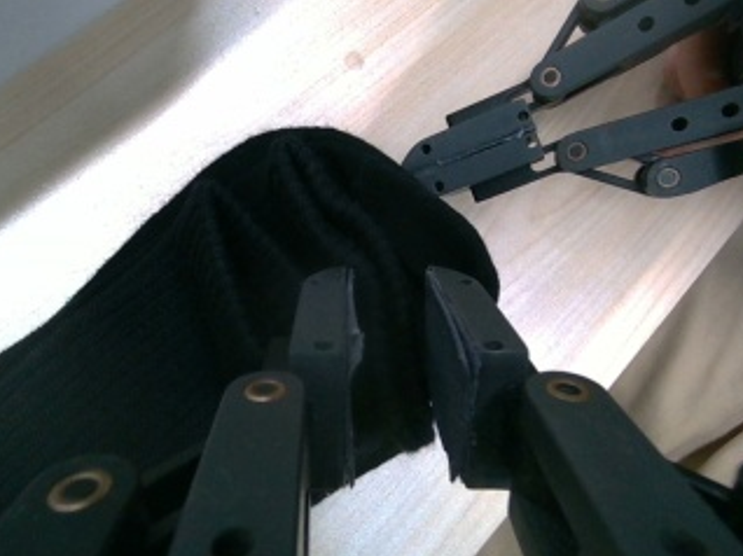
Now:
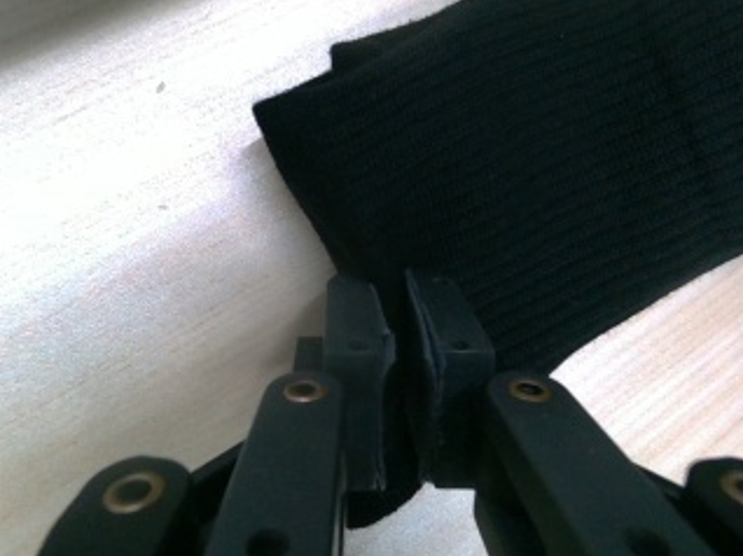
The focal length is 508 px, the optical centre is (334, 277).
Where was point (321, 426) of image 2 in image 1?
on the gripper
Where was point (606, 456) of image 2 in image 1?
on the gripper
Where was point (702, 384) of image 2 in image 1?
[415, 509]
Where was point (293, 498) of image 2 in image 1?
on the gripper
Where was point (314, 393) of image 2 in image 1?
on the gripper
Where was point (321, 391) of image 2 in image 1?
on the gripper
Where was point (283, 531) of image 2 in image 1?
on the gripper
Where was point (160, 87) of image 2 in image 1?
out of view
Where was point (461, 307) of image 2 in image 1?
on the gripper
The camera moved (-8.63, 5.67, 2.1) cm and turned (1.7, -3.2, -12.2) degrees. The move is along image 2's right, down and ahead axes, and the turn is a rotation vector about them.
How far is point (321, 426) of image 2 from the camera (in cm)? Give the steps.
In image 1: it moves with the camera, so can't triangulate
Depth: about 6.4 cm
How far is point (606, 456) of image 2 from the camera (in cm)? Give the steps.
In image 1: it moves with the camera, so can't triangulate
Depth: about 5.8 cm
